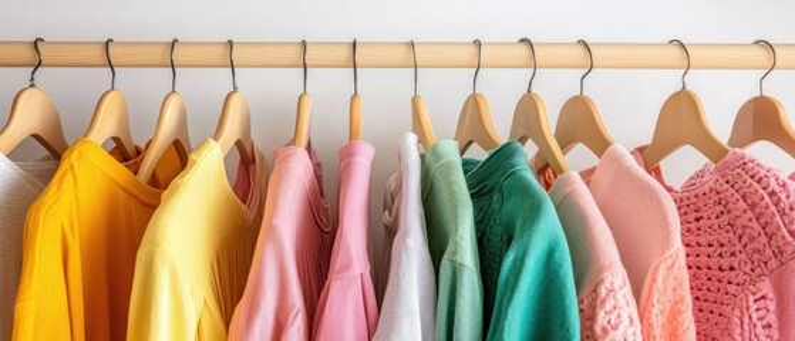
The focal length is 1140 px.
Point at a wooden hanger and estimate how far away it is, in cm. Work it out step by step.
Location: (168, 130)
Endpoints: (148, 181), (177, 40)
Size in pixels = √((177 − 148)² + (181 − 40)²) = 144 px
True size ≈ 20.0 cm
Depth = focal length × true size / size in pixels = 1140 × 20.0 / 144 = 158.3 cm
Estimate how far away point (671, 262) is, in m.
1.328
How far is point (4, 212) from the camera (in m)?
1.443
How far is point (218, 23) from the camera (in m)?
1.920
